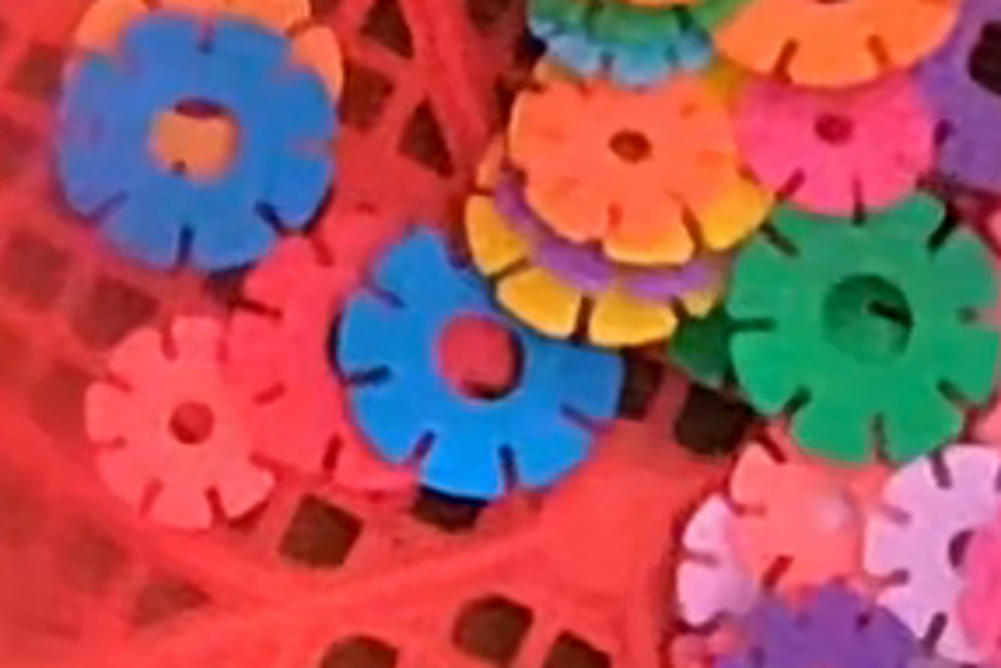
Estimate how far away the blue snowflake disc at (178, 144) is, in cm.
38.1
